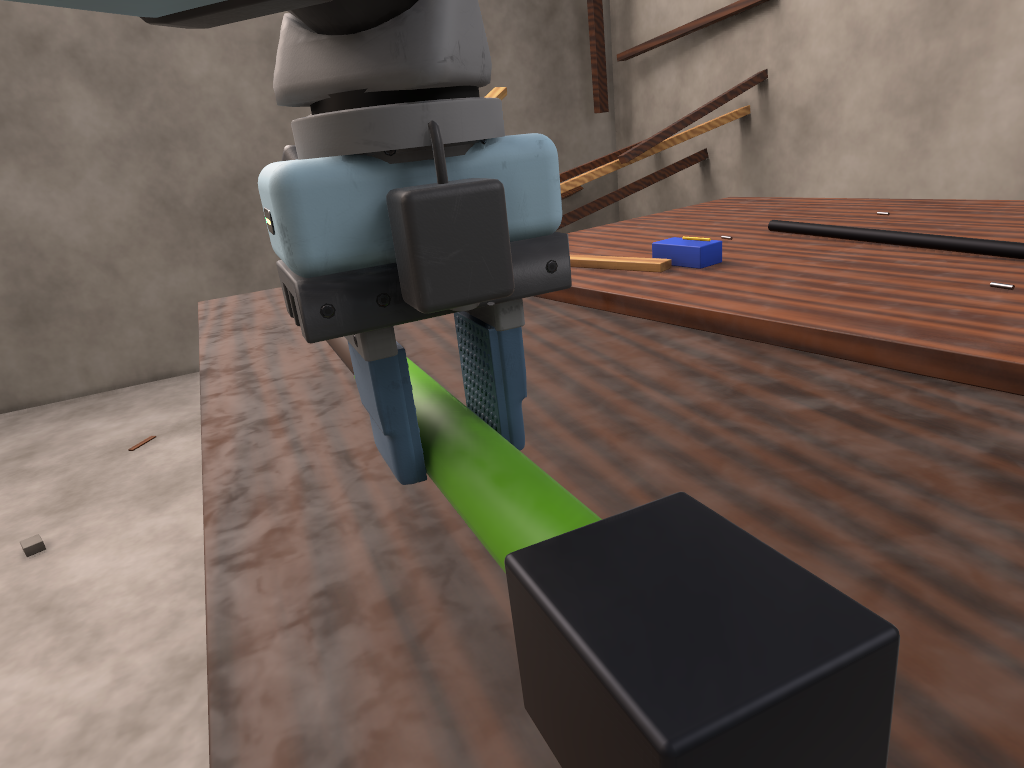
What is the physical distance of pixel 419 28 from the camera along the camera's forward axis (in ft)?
0.618

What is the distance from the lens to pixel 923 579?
37.5cm

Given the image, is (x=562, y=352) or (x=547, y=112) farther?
(x=547, y=112)

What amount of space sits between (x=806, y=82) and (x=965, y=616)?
2.338 meters

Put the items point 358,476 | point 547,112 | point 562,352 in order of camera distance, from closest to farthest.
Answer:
point 358,476 → point 562,352 → point 547,112

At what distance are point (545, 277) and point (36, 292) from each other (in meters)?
2.906

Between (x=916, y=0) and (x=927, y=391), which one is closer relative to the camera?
(x=927, y=391)

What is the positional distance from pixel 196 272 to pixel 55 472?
39.97 inches

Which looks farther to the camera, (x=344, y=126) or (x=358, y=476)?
(x=358, y=476)

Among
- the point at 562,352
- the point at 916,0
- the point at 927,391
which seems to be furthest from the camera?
the point at 916,0

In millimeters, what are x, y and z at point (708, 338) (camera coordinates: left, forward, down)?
(-240, 809, -56)

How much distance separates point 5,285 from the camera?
2.447 meters

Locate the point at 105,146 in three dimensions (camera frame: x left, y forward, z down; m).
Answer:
(1.507, 2.453, -0.880)

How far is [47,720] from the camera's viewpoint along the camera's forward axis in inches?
42.26

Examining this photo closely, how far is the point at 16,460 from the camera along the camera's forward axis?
2107mm

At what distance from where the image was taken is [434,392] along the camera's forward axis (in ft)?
0.912

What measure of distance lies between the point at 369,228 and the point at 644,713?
0.508 feet

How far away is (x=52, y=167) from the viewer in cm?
240.6

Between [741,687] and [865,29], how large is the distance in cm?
244.2

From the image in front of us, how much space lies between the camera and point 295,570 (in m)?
0.446

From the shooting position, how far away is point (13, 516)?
5.744 ft

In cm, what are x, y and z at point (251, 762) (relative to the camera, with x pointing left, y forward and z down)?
(12.1, 30.7, 17.6)

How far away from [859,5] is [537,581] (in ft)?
8.049
